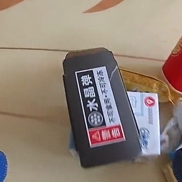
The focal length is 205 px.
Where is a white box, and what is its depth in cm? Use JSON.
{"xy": [145, 122], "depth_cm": 18.7}
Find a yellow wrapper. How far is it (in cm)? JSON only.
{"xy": [144, 84], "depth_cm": 22.4}
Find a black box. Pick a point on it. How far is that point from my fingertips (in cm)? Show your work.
Where the fingertips would meet: pixel (90, 148), depth ~ 13.1 cm
Black box: pixel (101, 110), depth ~ 16.4 cm
Forward = object depth - fingertip depth = 16.4 - 13.1 = 3.3 cm
Right of the fingertips ~ 0.9 cm
Down from the fingertips ~ -2.2 cm
Distance = sqrt(forward**2 + right**2 + down**2) = sqrt(3.3**2 + 0.9**2 + (-2.2)**2) = 4.1 cm
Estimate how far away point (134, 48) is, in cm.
27.8
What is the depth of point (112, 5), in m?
0.32
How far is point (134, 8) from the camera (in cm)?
31.6
